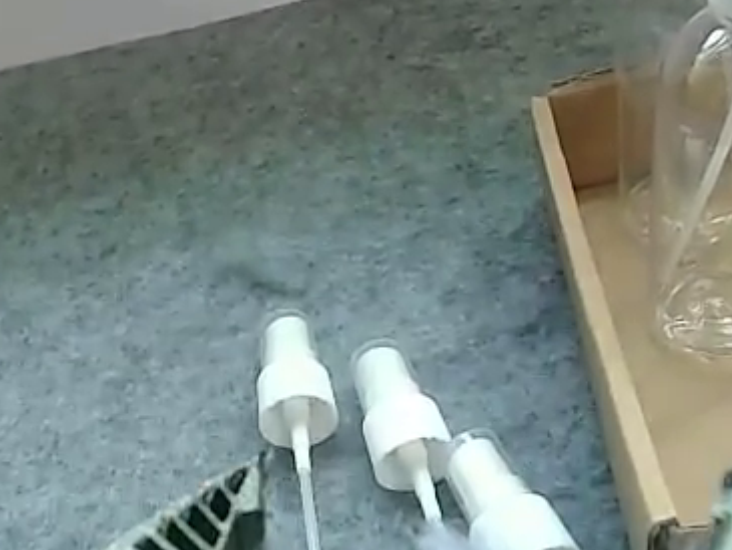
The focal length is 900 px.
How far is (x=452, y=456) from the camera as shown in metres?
0.233

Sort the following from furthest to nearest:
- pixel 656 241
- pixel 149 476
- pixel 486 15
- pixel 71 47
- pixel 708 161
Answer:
pixel 71 47, pixel 486 15, pixel 149 476, pixel 656 241, pixel 708 161

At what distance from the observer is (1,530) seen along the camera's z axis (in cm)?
26.2

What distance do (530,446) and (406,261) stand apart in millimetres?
83

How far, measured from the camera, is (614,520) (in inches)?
8.94

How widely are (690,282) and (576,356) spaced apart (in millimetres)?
37

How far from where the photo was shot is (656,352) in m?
0.258

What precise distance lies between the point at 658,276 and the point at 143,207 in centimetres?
19.8

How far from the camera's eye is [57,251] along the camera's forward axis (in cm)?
34.8

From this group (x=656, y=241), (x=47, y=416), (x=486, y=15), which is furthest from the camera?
(x=486, y=15)

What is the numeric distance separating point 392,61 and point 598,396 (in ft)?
0.662

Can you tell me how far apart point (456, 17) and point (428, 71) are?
38 mm

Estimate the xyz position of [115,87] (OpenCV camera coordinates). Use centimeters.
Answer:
(-11.6, -8.7, 42.0)

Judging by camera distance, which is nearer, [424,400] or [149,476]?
[424,400]

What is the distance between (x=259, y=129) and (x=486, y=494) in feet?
0.672

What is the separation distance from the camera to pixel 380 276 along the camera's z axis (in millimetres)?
303

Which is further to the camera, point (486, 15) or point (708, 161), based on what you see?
point (486, 15)

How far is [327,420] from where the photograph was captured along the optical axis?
253mm

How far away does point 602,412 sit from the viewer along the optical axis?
23.0cm

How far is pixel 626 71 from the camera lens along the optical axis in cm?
25.1

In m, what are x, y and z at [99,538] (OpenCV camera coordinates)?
(-0.077, 0.076, 0.252)

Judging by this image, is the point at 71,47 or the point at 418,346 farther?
the point at 71,47

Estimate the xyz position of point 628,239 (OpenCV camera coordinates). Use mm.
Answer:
(80, -10, 289)
